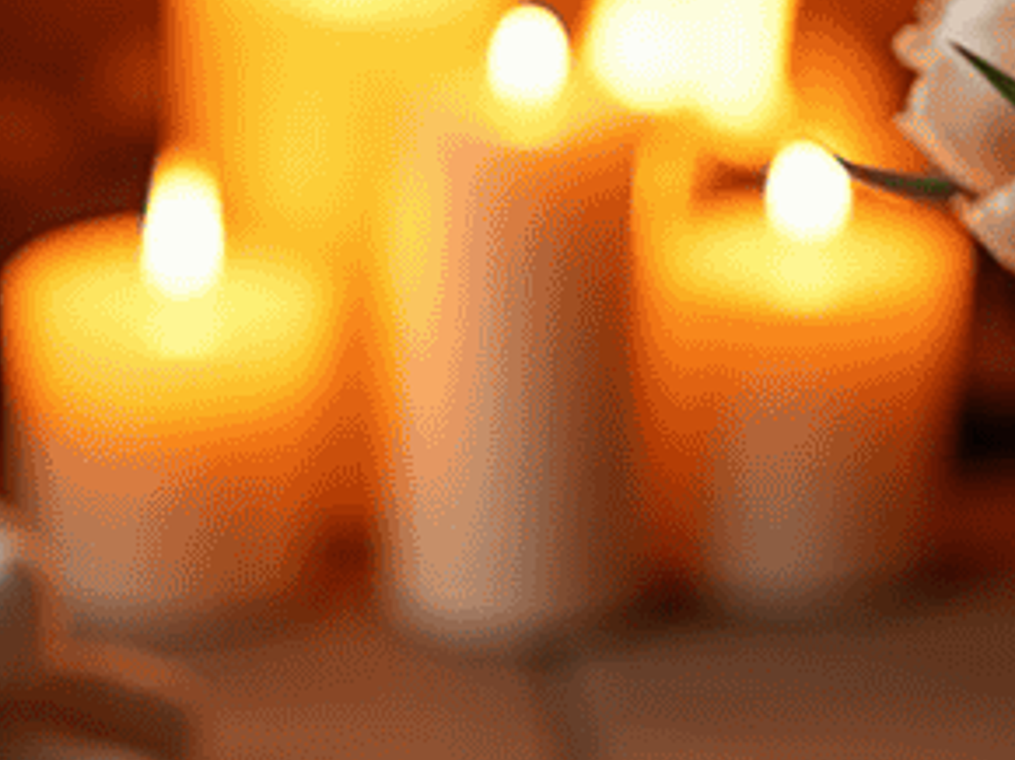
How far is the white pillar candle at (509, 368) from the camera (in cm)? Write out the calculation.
Edge pixels: (505, 14), (513, 647)
True size ~ 23.8 cm
Size in pixels = sqrt((513 - 505)**2 + (647 - 14)**2) = 633 px
Focal length ~ 4130 px
Distance = focal length * true size / size in pixels = 4130 * 23.8 / 633 = 155.3 cm
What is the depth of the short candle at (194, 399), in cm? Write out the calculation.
Edge pixels: (172, 153), (172, 639)
True size ~ 18.4 cm
Size in pixels = 639 - 153 = 486 px
Distance = focal length * true size / size in pixels = 4130 * 18.4 / 486 = 156.4 cm
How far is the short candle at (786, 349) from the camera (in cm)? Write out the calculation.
Edge pixels: (800, 142), (800, 612)
True size ~ 18.2 cm
Size in pixels = 612 - 142 = 470 px
Distance = focal length * true size / size in pixels = 4130 * 18.2 / 470 = 159.9 cm
